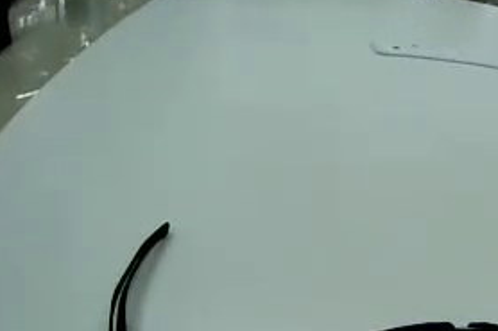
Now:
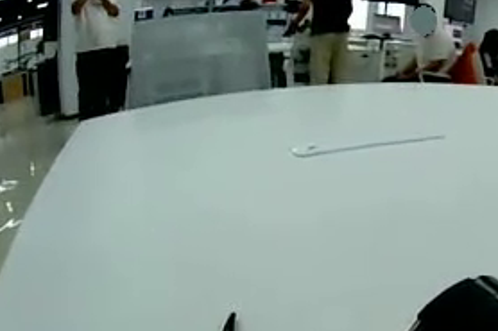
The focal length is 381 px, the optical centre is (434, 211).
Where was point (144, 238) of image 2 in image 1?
[147, 106]
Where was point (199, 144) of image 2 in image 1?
[275, 19]
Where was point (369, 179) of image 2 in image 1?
[448, 99]
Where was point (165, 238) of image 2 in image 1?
[168, 111]
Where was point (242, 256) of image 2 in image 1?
[233, 151]
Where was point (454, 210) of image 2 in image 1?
out of view
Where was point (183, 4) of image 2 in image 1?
out of view
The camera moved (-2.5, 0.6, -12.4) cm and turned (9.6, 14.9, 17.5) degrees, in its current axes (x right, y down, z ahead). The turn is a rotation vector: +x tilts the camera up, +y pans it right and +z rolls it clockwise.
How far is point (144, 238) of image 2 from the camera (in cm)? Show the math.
Match in image 1: (147, 106)
Lens distortion: too large to triangulate
Estimated depth ≈ 31.5 cm
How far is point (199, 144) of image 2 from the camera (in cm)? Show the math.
Match in image 1: (275, 19)
Lens distortion: too large to triangulate
Estimated depth ≈ 57.3 cm
